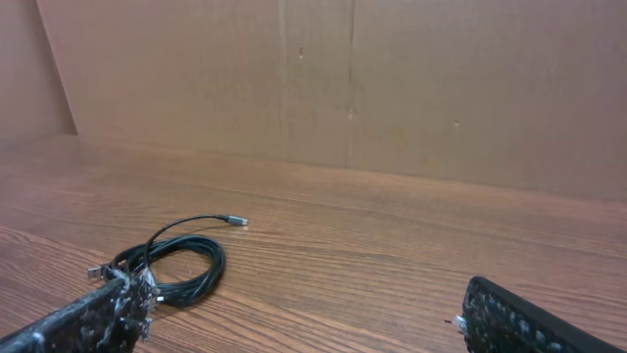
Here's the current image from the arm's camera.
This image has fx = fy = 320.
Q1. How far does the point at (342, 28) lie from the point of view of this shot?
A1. ~56.6 centimetres.

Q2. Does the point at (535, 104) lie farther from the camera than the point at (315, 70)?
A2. No.

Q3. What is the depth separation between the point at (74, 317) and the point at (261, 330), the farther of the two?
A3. ~23.9 centimetres.

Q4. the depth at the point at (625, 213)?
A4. ~48.0 centimetres.

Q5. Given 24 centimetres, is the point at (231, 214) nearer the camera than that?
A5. No.

